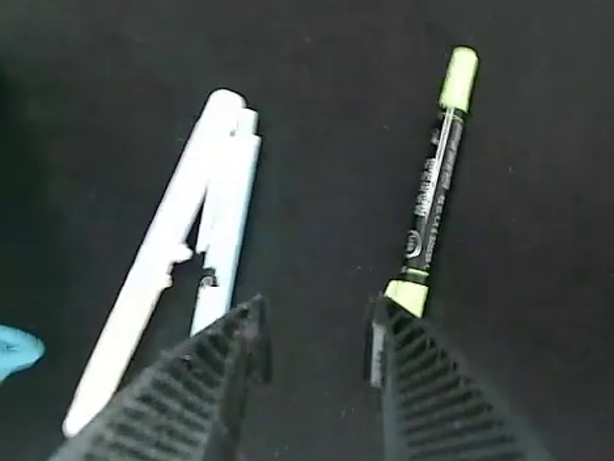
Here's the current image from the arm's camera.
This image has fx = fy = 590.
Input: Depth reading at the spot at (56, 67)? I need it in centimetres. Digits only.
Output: 24.6
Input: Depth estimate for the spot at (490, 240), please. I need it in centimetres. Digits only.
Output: 25.1
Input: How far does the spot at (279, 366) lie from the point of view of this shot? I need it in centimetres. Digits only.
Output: 23.9
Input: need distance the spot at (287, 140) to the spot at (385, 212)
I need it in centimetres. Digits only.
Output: 5.1
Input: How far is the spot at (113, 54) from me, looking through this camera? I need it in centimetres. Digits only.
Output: 24.9
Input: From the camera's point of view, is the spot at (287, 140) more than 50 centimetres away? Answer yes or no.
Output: No
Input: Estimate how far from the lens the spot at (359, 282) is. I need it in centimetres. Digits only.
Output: 24.5
